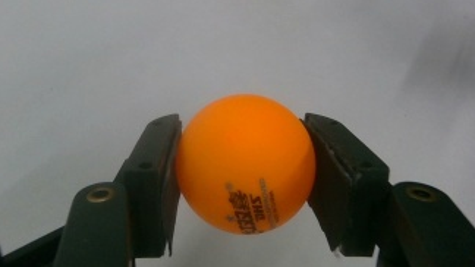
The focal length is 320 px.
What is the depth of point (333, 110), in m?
0.216
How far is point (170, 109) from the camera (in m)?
0.188
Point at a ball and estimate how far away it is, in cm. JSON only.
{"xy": [244, 162], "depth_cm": 6.9}
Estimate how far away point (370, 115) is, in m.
0.221
